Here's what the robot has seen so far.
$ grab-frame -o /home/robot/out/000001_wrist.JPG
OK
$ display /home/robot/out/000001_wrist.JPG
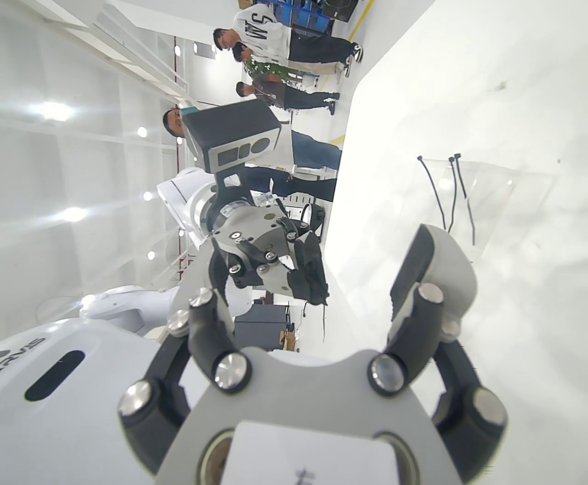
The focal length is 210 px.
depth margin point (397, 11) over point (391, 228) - 149.9 centimeters.
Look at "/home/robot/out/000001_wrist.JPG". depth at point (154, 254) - 776.6 centimeters.
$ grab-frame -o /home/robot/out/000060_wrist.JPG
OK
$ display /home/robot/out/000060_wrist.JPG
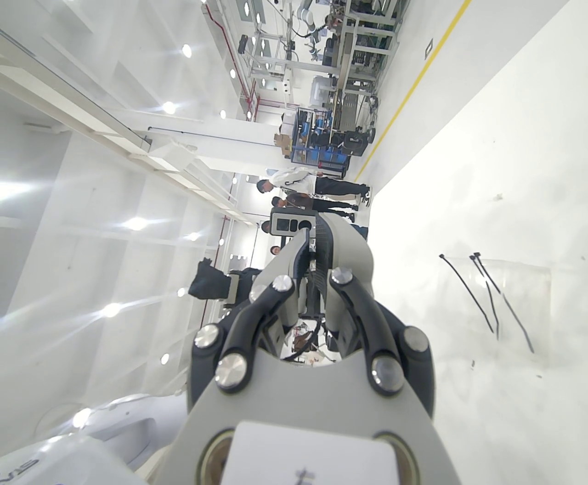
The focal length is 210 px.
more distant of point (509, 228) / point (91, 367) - Point (91, 367).
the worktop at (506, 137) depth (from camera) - 26.0 centimeters.
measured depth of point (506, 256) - 23.2 centimeters.
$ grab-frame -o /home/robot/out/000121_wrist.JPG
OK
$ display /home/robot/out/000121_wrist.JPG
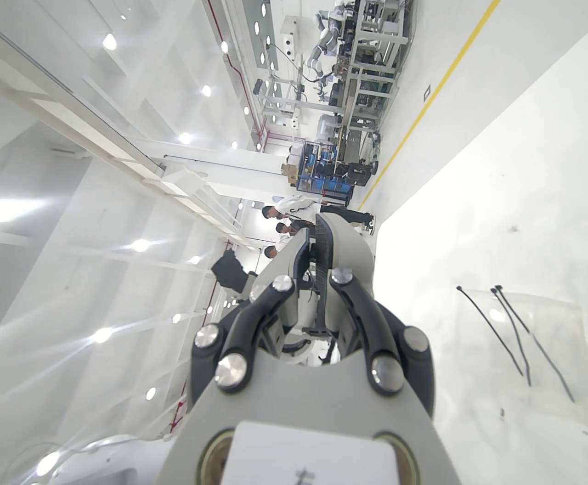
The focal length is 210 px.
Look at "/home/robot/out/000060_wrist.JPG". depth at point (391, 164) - 265.3 centimeters.
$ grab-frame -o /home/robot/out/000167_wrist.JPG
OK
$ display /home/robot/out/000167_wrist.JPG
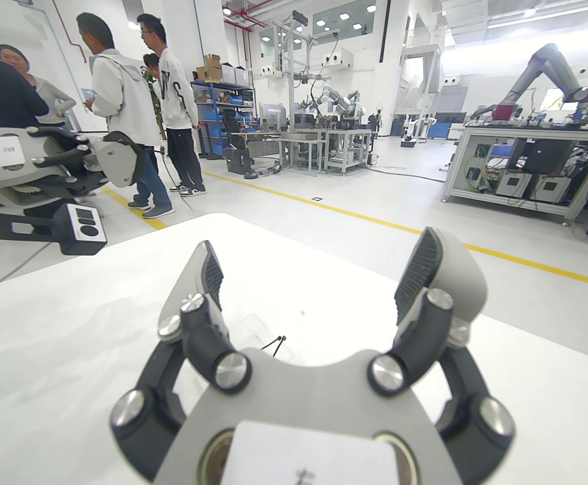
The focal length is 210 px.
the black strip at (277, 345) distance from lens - 30.5 centimeters.
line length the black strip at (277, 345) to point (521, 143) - 357.3 centimeters.
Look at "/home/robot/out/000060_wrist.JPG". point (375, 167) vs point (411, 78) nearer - Point (411, 78).
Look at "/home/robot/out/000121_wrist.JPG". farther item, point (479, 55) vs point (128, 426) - Point (128, 426).
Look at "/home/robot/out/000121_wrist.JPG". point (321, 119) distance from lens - 441.8 centimeters.
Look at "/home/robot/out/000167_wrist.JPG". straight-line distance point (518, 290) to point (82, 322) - 210.1 centimeters.
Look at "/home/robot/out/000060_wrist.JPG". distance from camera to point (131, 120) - 514.5 centimeters.
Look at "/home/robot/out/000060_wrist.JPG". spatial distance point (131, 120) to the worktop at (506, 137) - 729.7 centimeters.
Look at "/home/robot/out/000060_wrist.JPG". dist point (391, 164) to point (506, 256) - 269.2 centimeters.
